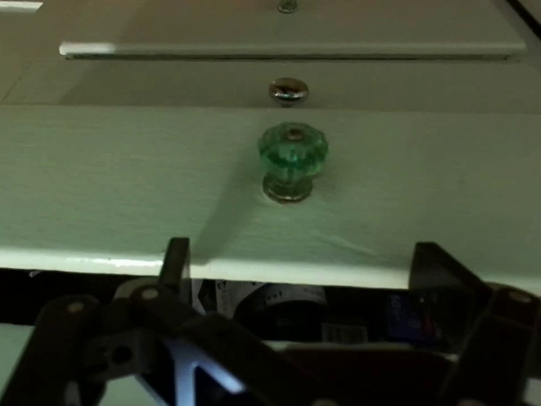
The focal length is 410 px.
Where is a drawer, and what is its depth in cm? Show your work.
Pixel: (159, 29)
Endpoints: (73, 29), (512, 29)
Size in pixels = 512 - 73 = 439 px
Actual size ~ 44.4 cm
Distance = focal length * actual size / size in pixels = 410 * 44.4 / 439 = 41.5 cm
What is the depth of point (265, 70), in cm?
38.9
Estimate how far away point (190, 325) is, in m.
0.093
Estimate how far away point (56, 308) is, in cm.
10.5
